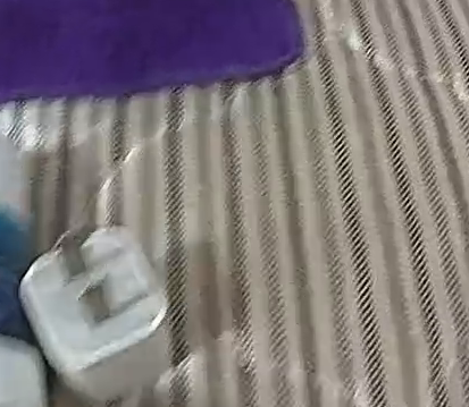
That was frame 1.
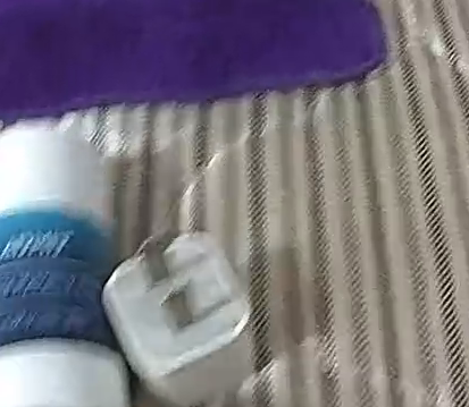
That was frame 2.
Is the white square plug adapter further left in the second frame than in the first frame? no
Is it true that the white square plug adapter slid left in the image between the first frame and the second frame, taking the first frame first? no
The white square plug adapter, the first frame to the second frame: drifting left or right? right
